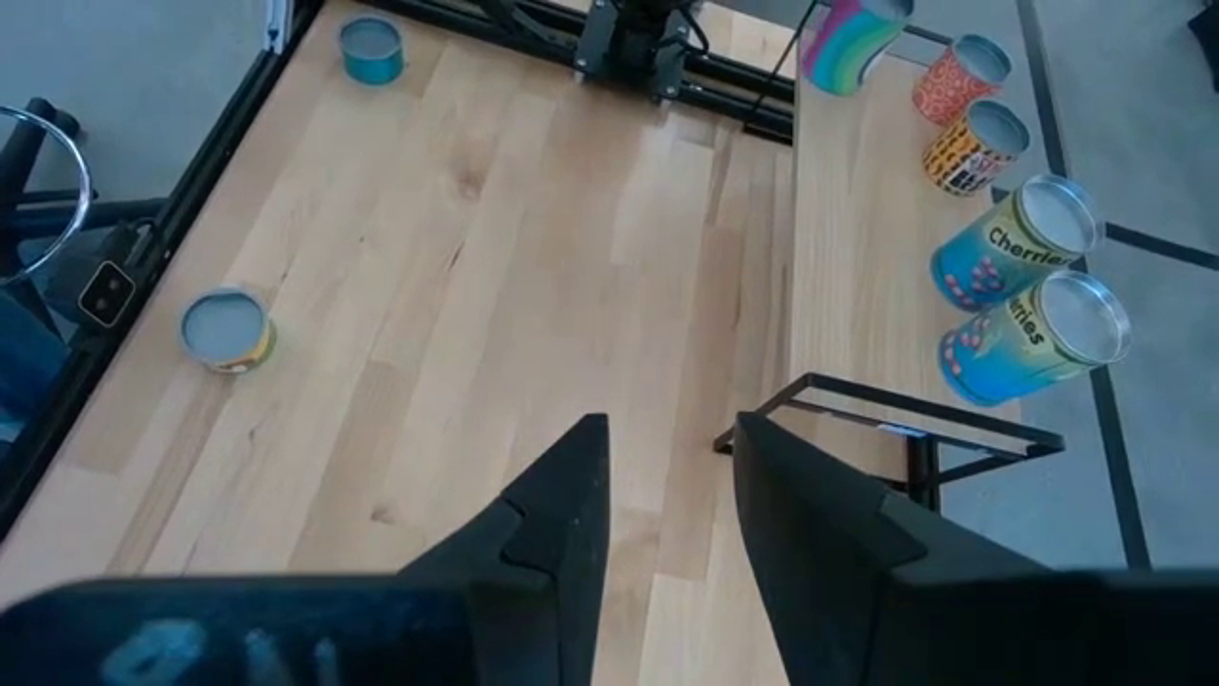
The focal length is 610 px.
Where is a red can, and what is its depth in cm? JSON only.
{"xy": [966, 75], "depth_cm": 55.0}
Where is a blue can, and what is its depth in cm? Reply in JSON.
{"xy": [1039, 229], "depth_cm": 42.7}
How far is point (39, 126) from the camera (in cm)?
131.6
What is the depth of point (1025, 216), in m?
0.432
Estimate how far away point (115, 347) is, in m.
0.499
